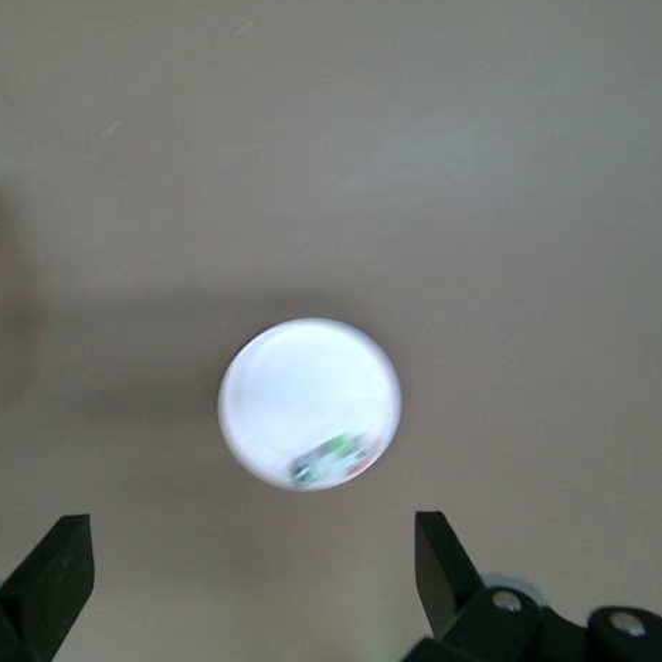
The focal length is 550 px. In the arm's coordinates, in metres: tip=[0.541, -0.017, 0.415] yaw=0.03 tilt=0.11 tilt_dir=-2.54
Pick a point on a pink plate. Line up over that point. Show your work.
Pink plate: pixel (311, 399)
Going straight down, the gripper lands at: (311, 311)
Error right in the picture ~ 0.000 m
Error up in the picture ~ -0.094 m
Picture right, in the arm's axes = (cos(yaw), sin(yaw)) = (cos(0.03), sin(0.03)) = (1.000, 0.030)
Picture up, in the arm's axes = (-sin(yaw), cos(yaw)) = (-0.030, 1.000)
Move = error right * picture right + error up * picture up = 0.000 * (1.000, 0.030) + (-0.094) * (-0.030, 1.000) = (0.003, -0.094) m
Target = tip + move = (0.541, -0.017) + (0.003, -0.094) = (0.544, -0.111) m
Length of the move = sqrt(0.003**2 + (-0.094)**2) = 0.094 m
Already lined up (within 0.02 m)? 0.094 >= 0.02, so no
